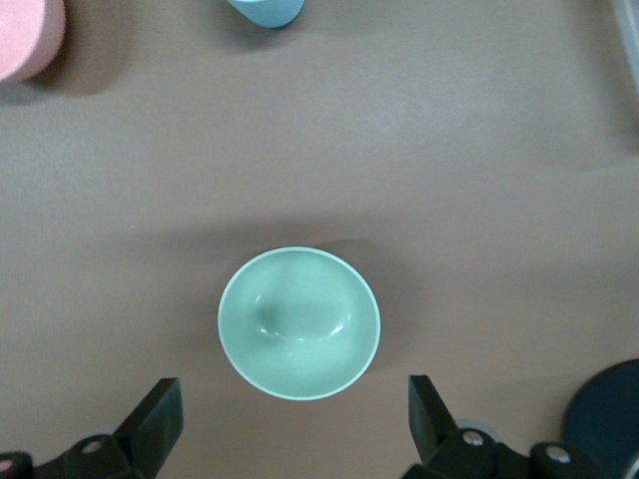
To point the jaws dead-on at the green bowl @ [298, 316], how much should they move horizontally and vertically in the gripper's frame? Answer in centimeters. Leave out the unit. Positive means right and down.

[-1.0, 3.5]

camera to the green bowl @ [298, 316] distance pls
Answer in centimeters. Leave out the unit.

36.4

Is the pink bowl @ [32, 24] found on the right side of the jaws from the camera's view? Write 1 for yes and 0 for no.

0

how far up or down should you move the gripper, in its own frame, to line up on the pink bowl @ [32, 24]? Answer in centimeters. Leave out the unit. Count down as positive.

-22.1

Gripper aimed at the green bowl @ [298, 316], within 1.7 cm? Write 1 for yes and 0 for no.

0

